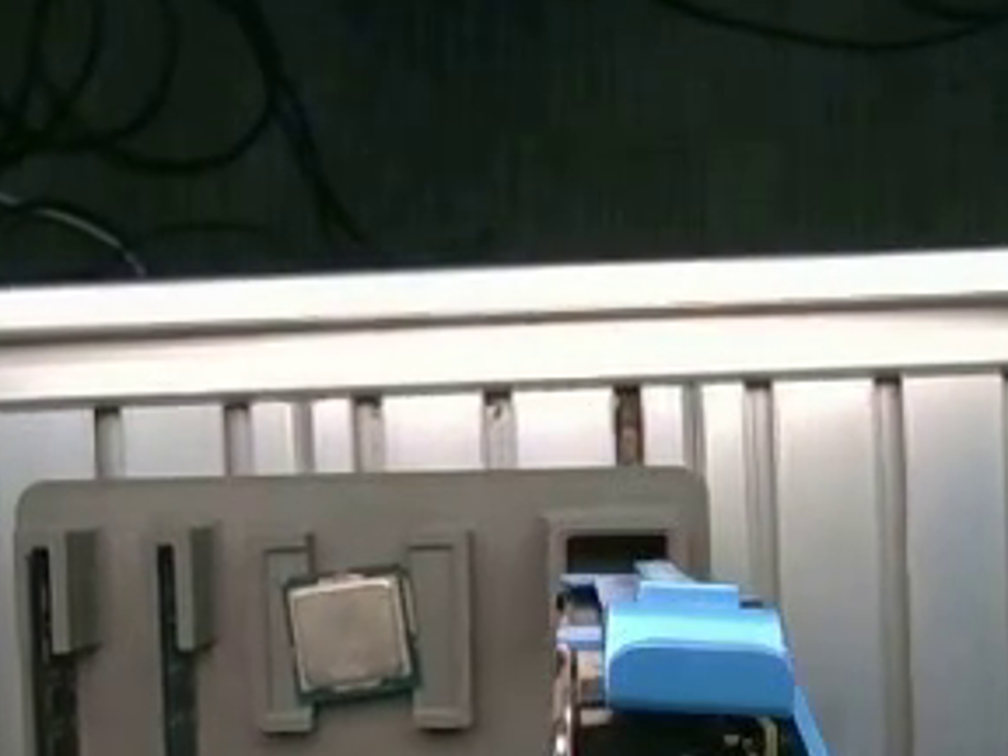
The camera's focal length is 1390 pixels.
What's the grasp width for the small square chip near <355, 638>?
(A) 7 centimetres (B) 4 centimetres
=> B
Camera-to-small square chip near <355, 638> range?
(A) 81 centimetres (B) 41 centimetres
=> B
